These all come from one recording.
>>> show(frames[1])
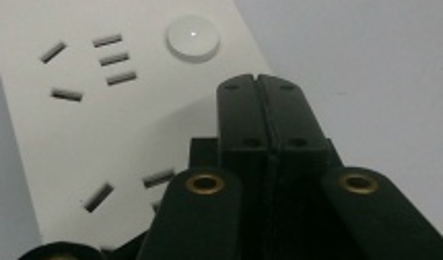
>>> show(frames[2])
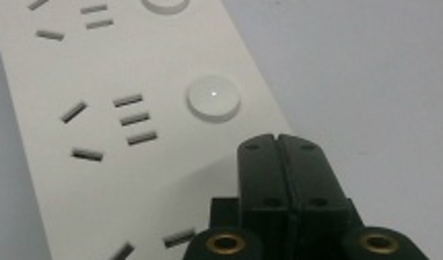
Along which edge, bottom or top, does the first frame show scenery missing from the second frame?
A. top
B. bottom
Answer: B
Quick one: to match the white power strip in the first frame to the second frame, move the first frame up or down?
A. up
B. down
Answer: B
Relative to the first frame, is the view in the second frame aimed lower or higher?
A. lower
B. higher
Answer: B
